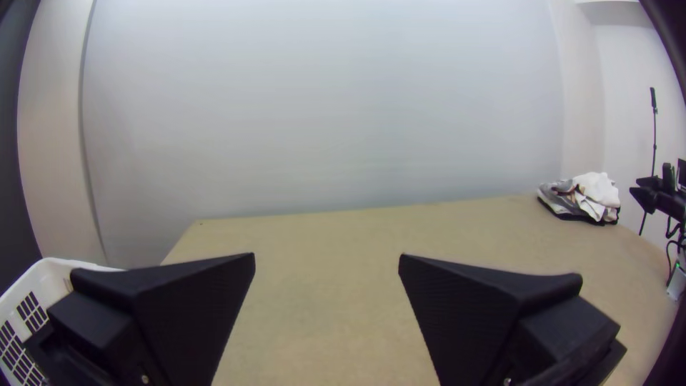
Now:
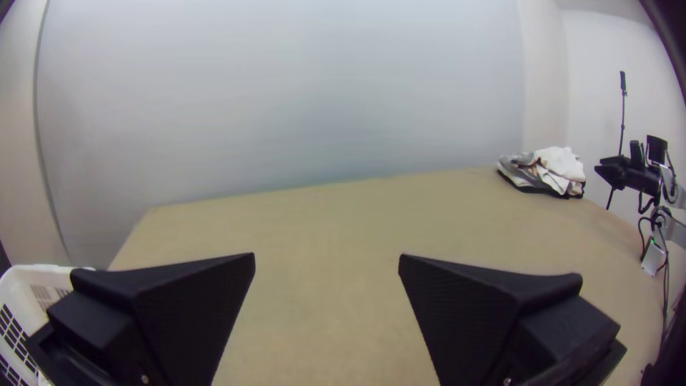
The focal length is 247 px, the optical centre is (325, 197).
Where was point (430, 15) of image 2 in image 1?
[473, 40]
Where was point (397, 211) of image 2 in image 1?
[443, 237]
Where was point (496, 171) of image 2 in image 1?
[537, 198]
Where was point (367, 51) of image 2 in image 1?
[415, 76]
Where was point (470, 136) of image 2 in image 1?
[512, 163]
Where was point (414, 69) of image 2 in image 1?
[459, 95]
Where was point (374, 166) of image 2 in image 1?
[420, 191]
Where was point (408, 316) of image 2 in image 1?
hidden
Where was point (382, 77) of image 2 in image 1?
[429, 103]
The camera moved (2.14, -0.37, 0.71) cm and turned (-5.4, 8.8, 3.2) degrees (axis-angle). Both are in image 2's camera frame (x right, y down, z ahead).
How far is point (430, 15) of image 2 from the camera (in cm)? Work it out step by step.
Same point in image 1: (473, 40)
Lens distortion: too large to triangulate
Depth ≈ 54.1 cm
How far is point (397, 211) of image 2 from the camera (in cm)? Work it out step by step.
Same point in image 1: (443, 237)
Lens distortion: too large to triangulate
Depth ≈ 44.9 cm
